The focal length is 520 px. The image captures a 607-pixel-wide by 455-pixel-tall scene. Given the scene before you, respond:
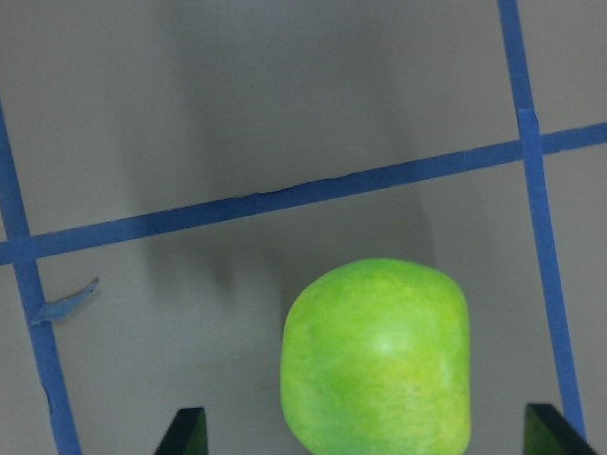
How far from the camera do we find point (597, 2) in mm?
246

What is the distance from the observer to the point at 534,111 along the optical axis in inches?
9.70

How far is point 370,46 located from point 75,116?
13.4cm

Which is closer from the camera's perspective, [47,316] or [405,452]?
[405,452]

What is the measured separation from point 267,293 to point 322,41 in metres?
0.118

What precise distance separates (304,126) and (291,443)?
0.148 meters

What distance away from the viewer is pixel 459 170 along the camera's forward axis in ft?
0.803

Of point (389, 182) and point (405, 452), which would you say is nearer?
point (405, 452)

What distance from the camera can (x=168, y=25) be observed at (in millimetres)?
230

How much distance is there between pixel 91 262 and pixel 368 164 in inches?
5.17

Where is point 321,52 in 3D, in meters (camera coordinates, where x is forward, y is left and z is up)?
(0.236, -0.008, 0.079)

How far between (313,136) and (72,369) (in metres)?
0.149

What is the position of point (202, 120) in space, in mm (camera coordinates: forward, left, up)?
(233, 45, 47)

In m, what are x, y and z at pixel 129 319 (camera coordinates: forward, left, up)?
(0.235, 0.077, -0.041)

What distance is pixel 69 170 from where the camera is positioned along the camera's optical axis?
22.9 cm

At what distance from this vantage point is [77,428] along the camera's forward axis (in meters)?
0.235

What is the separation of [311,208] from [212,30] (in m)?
0.090

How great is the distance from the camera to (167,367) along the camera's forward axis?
0.237m

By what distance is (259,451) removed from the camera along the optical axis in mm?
244

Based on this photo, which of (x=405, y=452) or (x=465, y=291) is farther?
(x=465, y=291)

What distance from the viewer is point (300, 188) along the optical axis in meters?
0.238
